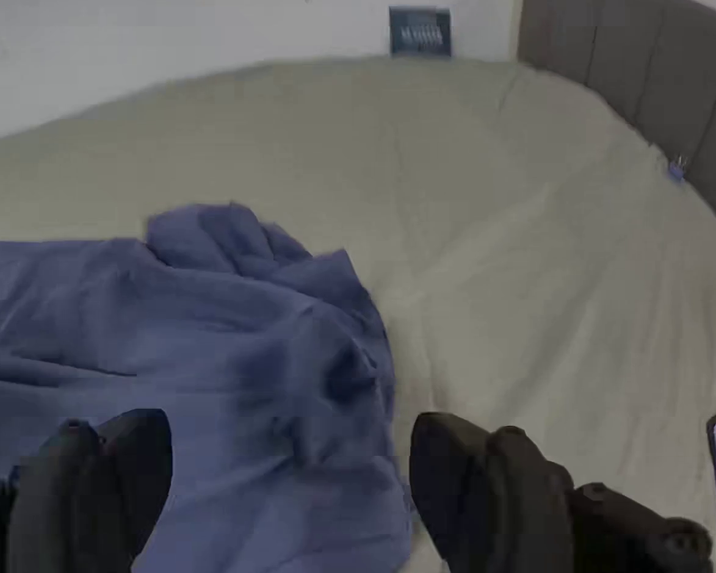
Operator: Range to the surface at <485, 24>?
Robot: 773 millimetres
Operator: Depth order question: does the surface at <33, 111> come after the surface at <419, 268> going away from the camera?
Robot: yes
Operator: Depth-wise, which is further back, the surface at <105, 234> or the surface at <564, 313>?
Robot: the surface at <105, 234>
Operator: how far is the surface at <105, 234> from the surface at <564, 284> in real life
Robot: 475 millimetres
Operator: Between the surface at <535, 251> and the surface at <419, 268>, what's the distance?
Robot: 118 millimetres
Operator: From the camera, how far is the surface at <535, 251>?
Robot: 305 millimetres
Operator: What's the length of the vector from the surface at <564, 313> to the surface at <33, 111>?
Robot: 1409 millimetres
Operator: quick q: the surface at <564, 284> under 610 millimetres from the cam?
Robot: yes
